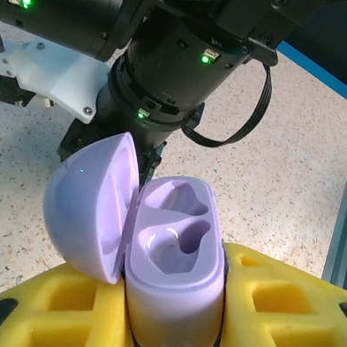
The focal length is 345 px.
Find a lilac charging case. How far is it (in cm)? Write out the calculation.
Pixel: (176, 265)
Edges: (75, 153), (220, 317)
Span in the image = sqrt((220 - 75)**2 + (317 - 153)**2) = 219 px
Real span ~ 4.5 cm
Distance from the camera = focal length * real span / span in the image = 345 * 4.5 / 219 = 7.1 cm
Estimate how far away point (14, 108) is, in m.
0.344
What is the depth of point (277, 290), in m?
0.067
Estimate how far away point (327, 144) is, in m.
0.506
